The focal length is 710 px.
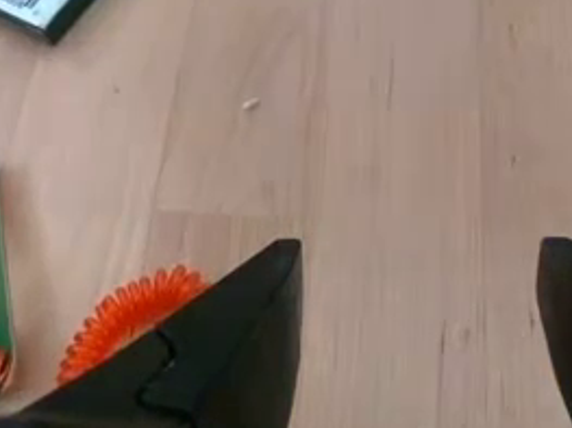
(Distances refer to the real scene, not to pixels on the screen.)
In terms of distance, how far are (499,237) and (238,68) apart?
95 mm

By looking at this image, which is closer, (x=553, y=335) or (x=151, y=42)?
(x=553, y=335)

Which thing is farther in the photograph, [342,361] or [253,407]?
[342,361]

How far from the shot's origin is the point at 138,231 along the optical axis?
0.21m

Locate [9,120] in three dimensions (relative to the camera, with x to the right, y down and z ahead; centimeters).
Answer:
(-8.4, -2.9, 22.3)

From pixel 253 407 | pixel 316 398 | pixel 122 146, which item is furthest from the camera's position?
pixel 122 146

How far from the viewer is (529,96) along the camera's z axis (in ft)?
0.68

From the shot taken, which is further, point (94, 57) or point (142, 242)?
point (94, 57)

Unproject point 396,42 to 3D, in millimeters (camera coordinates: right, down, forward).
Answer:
(35, -55, 220)

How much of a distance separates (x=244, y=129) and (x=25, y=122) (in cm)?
6.7

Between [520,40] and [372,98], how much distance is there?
0.172ft

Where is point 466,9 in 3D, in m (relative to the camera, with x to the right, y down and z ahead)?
(0.059, -0.067, 0.222)

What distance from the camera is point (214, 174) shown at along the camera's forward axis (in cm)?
21.0

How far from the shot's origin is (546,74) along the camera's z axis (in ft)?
0.69

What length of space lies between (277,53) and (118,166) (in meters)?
0.06

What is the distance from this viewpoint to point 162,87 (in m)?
0.22

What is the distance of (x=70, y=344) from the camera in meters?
0.20

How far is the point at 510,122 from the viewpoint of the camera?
0.675 ft

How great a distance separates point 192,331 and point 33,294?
13.9 centimetres

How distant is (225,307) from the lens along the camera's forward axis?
0.08 m

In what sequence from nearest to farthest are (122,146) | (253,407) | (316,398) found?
1. (253,407)
2. (316,398)
3. (122,146)

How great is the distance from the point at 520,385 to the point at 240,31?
0.445ft

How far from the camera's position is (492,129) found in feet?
0.67
